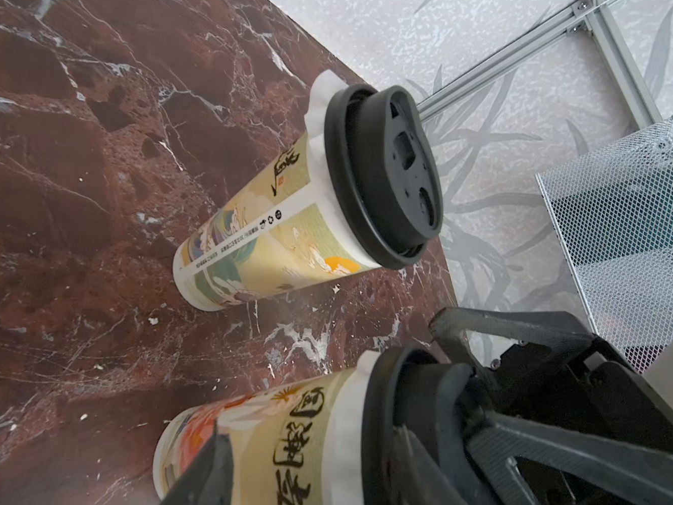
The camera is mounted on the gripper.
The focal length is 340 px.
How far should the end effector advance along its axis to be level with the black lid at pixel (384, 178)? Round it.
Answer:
8 cm
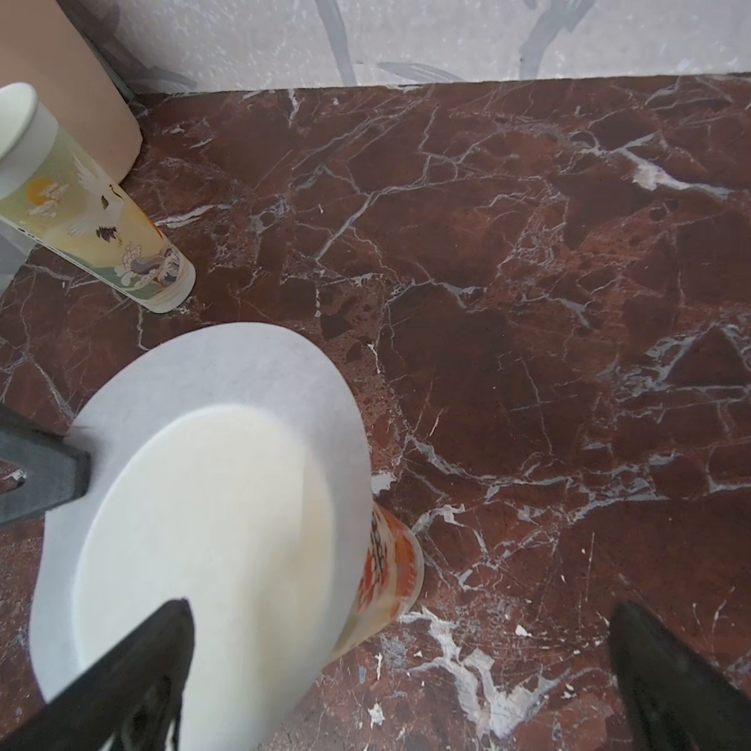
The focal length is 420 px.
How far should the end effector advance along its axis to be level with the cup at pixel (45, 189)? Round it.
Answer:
25 cm
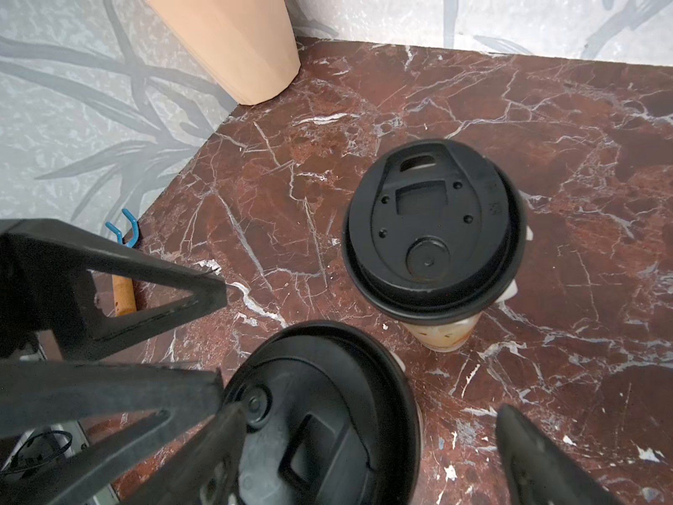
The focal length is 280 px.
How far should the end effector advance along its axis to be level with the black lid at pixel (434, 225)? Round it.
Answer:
6 cm
